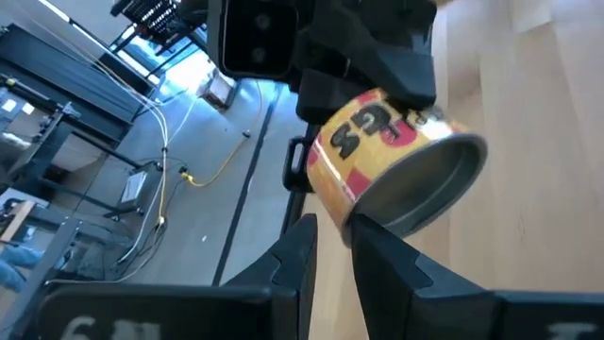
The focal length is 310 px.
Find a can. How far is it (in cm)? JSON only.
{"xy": [394, 163], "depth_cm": 10.4}
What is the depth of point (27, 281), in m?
2.16
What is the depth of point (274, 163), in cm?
209.9
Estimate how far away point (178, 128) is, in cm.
348.3
